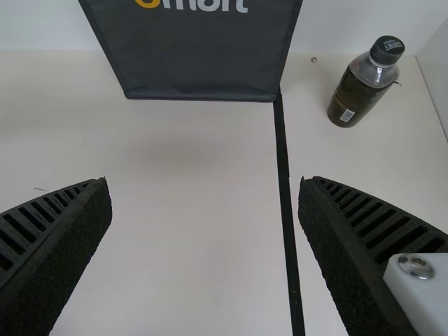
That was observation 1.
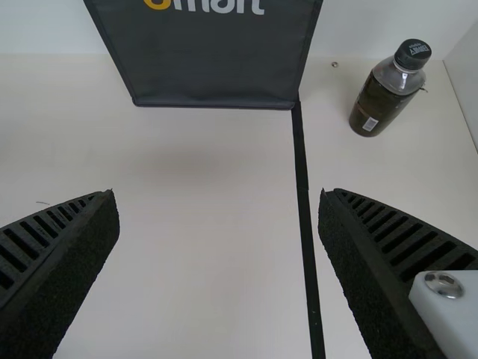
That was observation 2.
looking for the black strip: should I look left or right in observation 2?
Right.

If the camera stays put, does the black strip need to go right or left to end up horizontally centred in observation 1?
Left.

